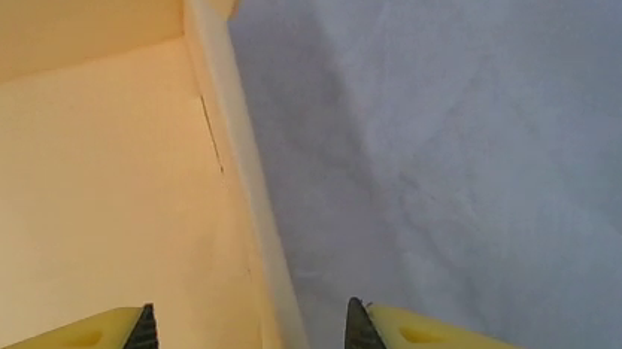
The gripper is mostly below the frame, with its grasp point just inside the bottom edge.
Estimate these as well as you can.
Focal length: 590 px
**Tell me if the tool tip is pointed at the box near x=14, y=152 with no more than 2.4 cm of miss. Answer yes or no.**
no

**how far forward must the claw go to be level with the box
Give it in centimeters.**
5.9 cm

